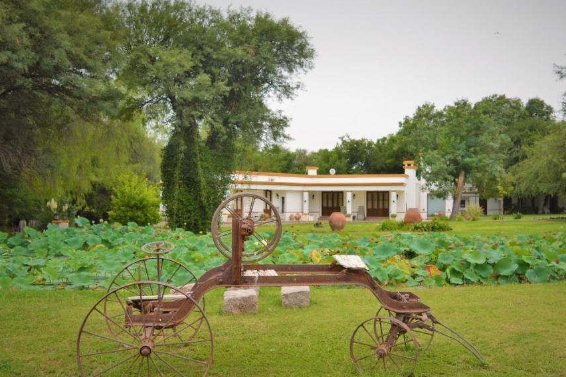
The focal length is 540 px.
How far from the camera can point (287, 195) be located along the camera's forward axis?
40.6 meters

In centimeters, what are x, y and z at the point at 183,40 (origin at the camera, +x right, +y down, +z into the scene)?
(-439, -658, 2464)

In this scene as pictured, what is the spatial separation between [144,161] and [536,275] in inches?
1285

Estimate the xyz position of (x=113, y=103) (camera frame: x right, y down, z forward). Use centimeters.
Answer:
(-531, -266, 1739)

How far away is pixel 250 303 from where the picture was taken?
278 inches

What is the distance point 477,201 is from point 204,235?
135 ft

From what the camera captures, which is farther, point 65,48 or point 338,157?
point 338,157

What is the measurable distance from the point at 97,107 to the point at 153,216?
8684mm

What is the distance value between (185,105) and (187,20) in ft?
14.5

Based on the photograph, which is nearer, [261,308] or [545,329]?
[545,329]

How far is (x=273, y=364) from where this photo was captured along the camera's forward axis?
4901 mm

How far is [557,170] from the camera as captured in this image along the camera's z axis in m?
31.0

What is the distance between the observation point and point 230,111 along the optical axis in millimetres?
25191

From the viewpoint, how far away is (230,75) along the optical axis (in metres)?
25.1

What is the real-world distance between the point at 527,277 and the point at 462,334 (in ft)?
12.4

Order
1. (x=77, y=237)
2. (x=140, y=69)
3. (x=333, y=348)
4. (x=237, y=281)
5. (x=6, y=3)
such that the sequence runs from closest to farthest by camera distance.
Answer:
(x=237, y=281), (x=333, y=348), (x=77, y=237), (x=6, y=3), (x=140, y=69)

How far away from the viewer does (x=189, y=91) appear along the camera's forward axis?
74.0ft

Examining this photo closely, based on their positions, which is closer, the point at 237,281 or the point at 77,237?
the point at 237,281

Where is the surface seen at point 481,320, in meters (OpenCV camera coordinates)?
(2.39, 1.59, 6.42)

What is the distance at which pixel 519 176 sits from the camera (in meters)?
36.3

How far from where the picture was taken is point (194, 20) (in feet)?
82.7

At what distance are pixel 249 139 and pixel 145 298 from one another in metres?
21.3

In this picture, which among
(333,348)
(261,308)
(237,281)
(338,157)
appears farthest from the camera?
(338,157)
